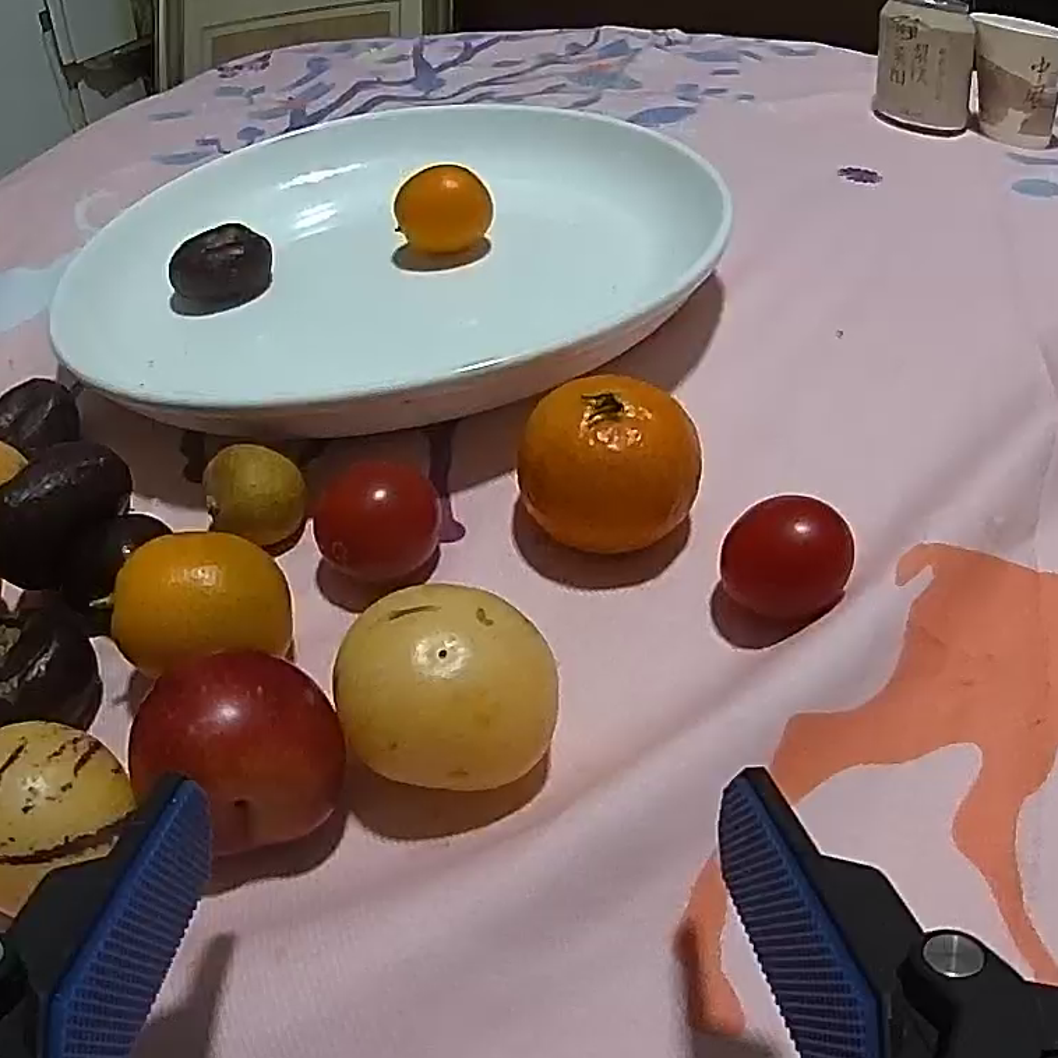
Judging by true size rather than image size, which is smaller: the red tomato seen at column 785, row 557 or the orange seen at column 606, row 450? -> The red tomato
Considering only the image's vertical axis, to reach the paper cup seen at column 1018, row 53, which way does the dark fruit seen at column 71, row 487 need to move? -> Up
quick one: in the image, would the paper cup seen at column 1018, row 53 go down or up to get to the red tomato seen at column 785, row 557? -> Down
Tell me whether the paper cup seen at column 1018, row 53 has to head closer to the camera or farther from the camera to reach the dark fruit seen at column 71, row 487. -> Closer
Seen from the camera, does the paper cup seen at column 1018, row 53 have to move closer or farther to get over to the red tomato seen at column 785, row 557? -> Closer
